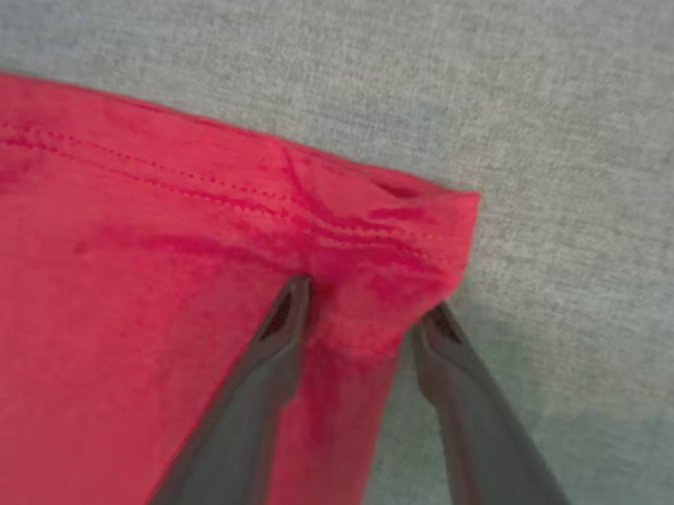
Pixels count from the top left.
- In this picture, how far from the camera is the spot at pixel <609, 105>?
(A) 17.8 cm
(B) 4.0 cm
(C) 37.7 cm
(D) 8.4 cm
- D
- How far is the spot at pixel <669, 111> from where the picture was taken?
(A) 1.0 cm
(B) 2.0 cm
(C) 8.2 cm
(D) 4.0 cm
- C
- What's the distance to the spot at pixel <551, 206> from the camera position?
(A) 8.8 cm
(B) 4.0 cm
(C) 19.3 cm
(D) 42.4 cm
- A
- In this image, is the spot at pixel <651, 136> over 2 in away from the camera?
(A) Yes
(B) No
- A
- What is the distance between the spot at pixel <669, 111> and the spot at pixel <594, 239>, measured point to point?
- 3.2 cm.
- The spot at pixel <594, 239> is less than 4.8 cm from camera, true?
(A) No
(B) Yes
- A
